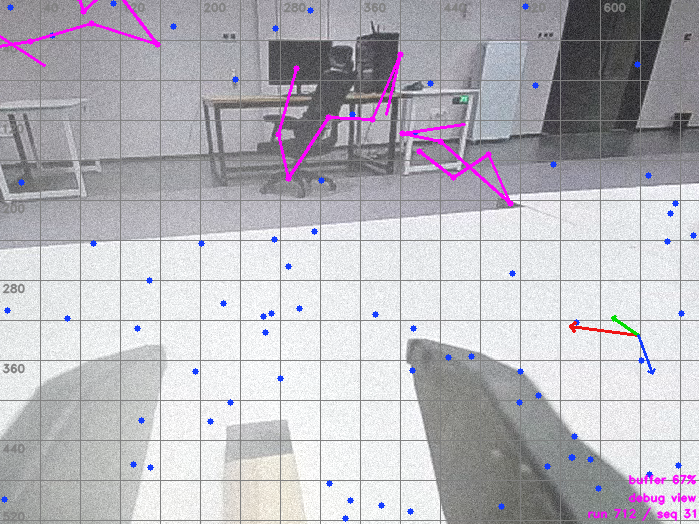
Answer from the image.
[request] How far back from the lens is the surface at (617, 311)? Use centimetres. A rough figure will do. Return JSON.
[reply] {"result_cm": 29}
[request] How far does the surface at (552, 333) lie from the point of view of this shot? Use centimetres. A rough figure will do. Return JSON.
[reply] {"result_cm": 27}
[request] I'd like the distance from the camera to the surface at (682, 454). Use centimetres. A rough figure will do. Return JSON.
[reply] {"result_cm": 19}
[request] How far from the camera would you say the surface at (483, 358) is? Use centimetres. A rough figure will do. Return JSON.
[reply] {"result_cm": 8}
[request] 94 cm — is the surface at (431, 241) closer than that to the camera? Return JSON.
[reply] {"result": true}
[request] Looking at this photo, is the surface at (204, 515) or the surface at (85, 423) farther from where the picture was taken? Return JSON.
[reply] {"result": "surface at (204, 515)"}
